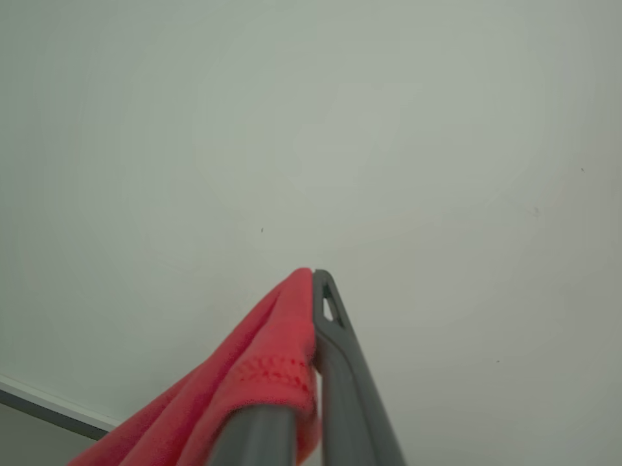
Query: Tell me the distance from the camera to the point at (358, 48).
Result: 50.2 cm
Query: Check: the point at (512, 236) nearer than 40 cm to camera?
Result: No
Query: What's the depth of the point at (247, 303) in this frame?
Result: 58.0 cm
